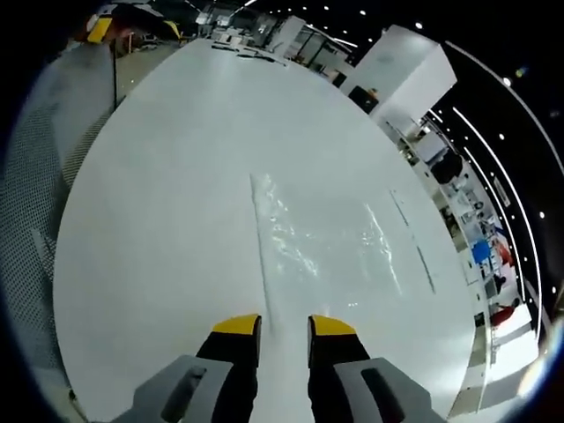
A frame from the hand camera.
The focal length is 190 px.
Query: Range to pixel <199, 252>?
Result: 14.0 cm
Query: Work out whether pixel <337, 367> or the bag @ <322, 242> is the more distant one.
Result: the bag @ <322, 242>
Query: From this vantage point, how far off is pixel <188, 238>?
Result: 14.0 cm
Query: Pixel <188, 238> to pixel <337, 367>, how far?
Result: 13.9 cm
